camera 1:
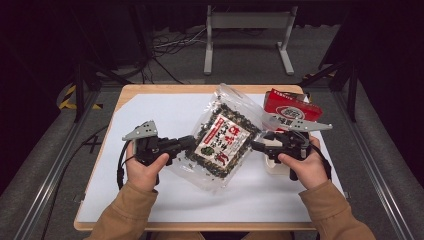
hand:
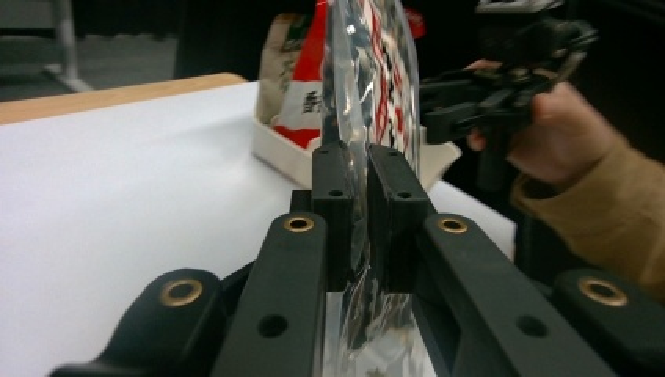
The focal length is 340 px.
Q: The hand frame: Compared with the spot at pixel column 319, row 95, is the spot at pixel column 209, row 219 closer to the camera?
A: yep
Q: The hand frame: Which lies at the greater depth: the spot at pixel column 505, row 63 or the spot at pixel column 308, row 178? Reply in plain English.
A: The more distant is the spot at pixel column 308, row 178.
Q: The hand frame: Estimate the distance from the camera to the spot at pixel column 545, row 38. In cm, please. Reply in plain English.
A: Estimated at 26.5 cm.
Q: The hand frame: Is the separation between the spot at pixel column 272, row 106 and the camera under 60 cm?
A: yep
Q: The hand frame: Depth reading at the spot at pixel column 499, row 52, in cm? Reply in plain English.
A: Roughly 29.4 cm from the viewpoint.
